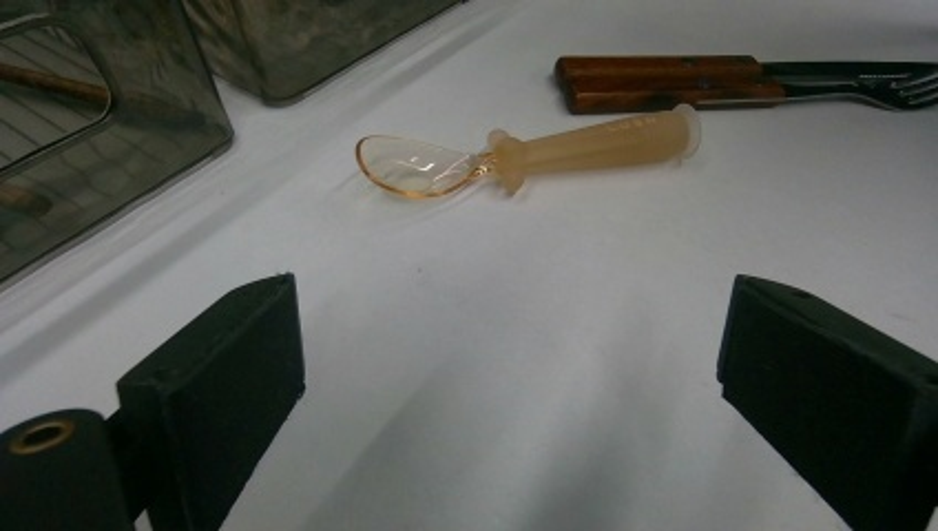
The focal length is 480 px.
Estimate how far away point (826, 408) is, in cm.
6.9
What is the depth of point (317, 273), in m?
0.154
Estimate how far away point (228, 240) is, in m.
0.161
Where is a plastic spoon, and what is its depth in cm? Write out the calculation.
Location: (414, 169)
Endpoints: (365, 172), (697, 139)
Apparent size = sqrt((697 - 365)^2 + (172 - 139)^2) = 334 px
True size: about 12.9 cm
Distance from the camera = focal length * true size / apparent size = 480 * 12.9 / 334 = 18.5 cm
